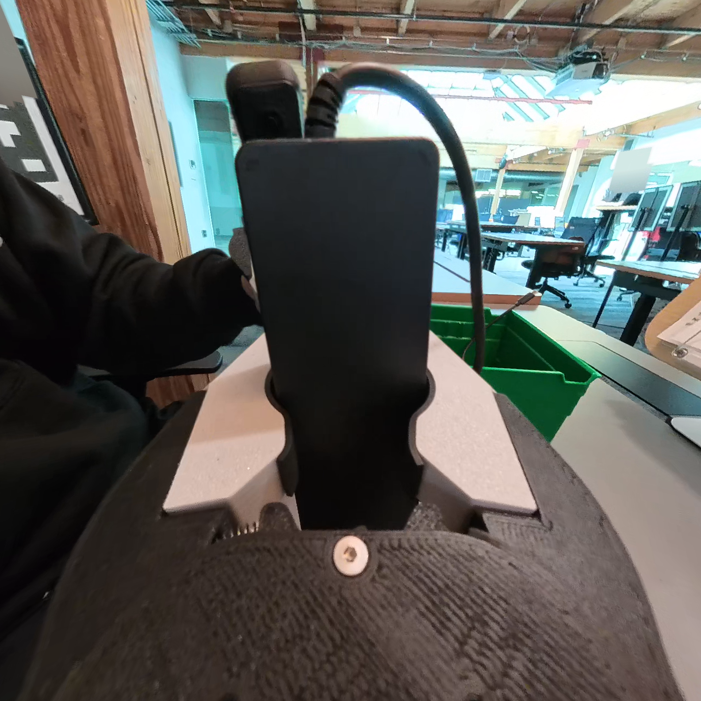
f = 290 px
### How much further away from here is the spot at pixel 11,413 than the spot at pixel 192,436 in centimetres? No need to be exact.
17 centimetres

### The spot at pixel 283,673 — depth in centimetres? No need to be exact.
4 centimetres

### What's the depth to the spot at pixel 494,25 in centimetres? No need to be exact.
385 centimetres

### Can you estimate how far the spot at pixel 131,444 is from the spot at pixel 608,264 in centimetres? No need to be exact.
253 centimetres

